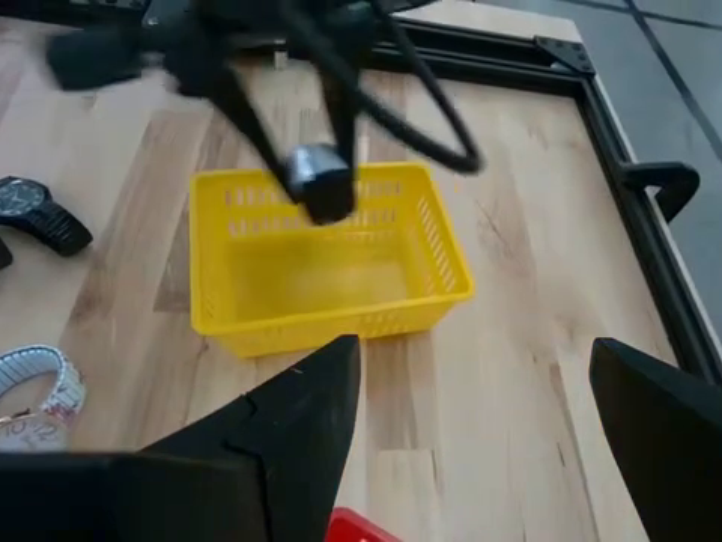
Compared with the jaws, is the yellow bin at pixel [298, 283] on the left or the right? It's left for the yellow bin at pixel [298, 283].
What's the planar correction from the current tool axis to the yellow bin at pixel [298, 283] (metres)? Go 0.099 m to the left and 0.068 m down.
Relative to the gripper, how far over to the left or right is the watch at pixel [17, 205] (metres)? It's 0.267 m to the left.
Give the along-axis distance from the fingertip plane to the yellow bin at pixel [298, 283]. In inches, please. Roughly 8.3 in.
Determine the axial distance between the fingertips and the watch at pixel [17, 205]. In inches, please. The watch at pixel [17, 205] is 7.9 in ahead.
